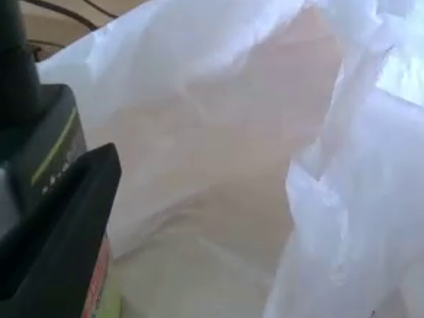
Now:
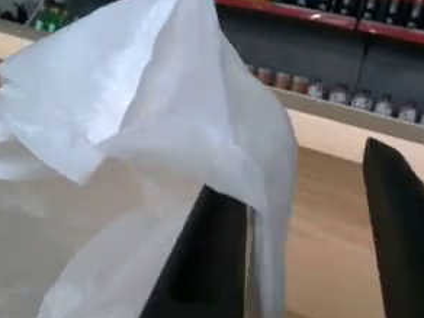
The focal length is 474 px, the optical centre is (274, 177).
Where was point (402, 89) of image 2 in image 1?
out of view
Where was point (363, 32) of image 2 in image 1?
out of view
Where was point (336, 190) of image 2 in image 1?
out of view
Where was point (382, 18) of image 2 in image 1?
out of view
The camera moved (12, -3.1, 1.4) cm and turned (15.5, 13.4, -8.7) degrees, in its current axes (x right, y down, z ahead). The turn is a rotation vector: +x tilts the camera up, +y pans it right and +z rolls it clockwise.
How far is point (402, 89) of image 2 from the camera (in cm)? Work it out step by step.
Match in image 1: out of view, so can't triangulate
Depth by eye ≈ 182.0 cm
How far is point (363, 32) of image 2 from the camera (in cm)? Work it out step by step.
Match in image 1: out of view, so can't triangulate
Depth by eye ≈ 175.5 cm
